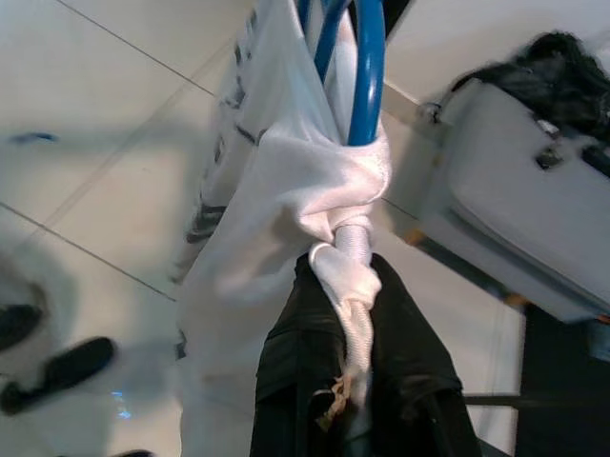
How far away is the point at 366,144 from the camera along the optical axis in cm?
9.0

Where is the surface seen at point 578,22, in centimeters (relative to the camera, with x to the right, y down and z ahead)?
(63.8, -46.9, 89.9)

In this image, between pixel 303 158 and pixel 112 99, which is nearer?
pixel 303 158

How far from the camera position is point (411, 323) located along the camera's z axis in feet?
0.226

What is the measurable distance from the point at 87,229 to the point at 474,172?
0.845 m

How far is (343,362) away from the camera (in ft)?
0.209

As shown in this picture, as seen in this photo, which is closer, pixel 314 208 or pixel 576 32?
pixel 314 208

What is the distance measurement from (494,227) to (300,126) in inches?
31.15

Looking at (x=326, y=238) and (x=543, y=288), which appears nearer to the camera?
(x=326, y=238)

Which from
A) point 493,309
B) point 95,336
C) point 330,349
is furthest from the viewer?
point 493,309

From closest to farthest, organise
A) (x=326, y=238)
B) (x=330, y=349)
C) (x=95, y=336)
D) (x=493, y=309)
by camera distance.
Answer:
1. (x=330, y=349)
2. (x=326, y=238)
3. (x=95, y=336)
4. (x=493, y=309)

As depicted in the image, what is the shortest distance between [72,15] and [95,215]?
0.593 meters

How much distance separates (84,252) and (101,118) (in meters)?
0.350

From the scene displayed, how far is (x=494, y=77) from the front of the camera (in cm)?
93.0

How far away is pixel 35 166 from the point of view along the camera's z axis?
2.844 ft

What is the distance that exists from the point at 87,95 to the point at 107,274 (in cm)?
46.9

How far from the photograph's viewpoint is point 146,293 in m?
0.833

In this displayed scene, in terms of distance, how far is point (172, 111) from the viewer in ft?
3.350

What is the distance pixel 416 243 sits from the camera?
3.559ft

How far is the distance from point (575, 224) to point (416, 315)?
0.936 meters

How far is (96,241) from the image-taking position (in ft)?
2.776

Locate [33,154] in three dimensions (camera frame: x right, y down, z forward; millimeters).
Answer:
(-621, -155, 874)

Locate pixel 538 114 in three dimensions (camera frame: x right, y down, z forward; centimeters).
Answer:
(55.7, -25.7, 91.3)
